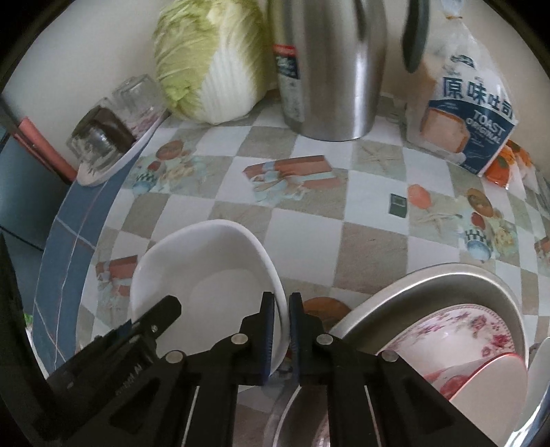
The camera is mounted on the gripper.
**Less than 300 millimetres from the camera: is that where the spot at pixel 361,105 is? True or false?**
true

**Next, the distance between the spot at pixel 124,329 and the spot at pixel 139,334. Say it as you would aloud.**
twenty-eight millimetres

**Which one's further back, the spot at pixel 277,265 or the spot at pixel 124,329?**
the spot at pixel 277,265

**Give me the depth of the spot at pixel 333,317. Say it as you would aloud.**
one hundred sixty-one millimetres

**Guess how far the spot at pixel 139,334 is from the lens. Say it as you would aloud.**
ninety-nine millimetres

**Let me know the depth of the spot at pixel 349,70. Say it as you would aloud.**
one hundred forty-five millimetres

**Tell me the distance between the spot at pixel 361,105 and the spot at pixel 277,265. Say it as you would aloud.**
one hundred ninety-four millimetres

